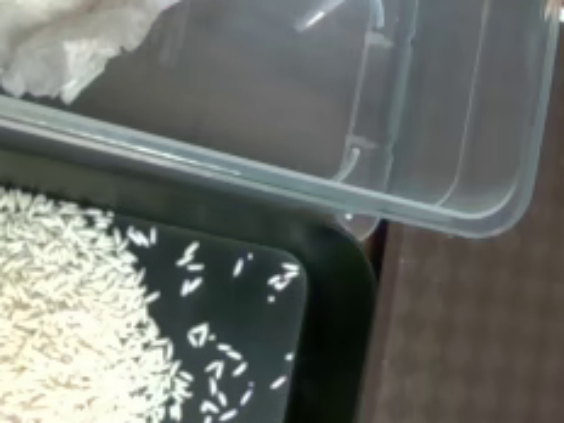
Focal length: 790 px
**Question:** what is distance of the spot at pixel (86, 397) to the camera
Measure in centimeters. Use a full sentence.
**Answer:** In this image, the depth of the spot at pixel (86, 397) is roughly 29.1cm.

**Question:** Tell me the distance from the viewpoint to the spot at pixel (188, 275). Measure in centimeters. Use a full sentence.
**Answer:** The spot at pixel (188, 275) lies at roughly 30.7cm from the camera.

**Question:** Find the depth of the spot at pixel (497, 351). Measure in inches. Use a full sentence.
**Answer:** The range from the camera to the spot at pixel (497, 351) is 14.0in.

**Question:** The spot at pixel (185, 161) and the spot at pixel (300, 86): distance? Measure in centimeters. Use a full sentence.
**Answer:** Going straight from the spot at pixel (185, 161) to the spot at pixel (300, 86) covers 12.4cm.

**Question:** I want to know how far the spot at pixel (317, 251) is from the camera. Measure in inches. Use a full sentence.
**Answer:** Looking through the camera, the spot at pixel (317, 251) is about 12.4in away.

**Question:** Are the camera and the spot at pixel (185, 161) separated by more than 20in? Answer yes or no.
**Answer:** no

